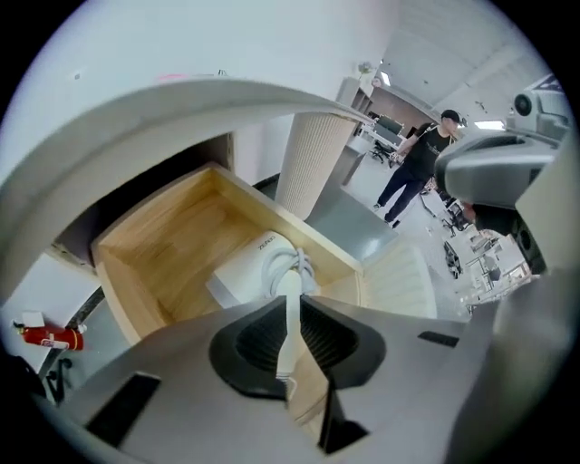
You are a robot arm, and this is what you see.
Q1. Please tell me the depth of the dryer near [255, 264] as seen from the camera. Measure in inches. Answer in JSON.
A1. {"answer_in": 6.3}

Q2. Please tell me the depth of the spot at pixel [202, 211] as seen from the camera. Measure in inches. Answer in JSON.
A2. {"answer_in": 9.0}

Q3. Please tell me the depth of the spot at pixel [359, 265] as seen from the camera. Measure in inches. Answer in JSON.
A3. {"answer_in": 6.6}

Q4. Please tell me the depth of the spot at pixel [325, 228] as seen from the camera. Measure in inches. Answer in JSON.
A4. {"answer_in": 46.8}

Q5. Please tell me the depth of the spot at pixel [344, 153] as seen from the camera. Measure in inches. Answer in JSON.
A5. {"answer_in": 48.8}

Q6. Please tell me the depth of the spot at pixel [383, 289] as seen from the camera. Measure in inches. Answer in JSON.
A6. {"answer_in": 4.9}

